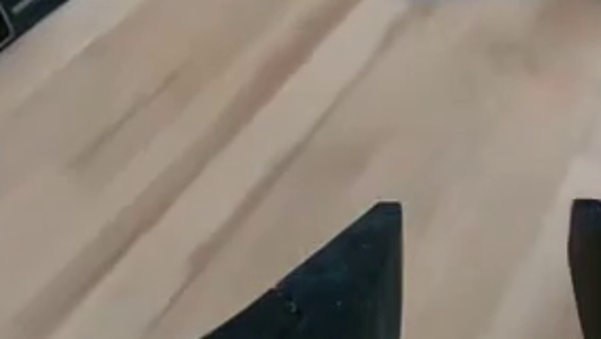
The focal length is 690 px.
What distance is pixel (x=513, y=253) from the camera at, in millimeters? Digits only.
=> 510
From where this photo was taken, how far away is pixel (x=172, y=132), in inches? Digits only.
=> 21.2
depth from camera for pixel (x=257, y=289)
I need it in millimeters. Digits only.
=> 487
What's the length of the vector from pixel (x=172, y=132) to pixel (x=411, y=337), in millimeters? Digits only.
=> 231
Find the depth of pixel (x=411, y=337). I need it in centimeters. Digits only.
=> 47.6
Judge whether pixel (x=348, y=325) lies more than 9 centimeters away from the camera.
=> no
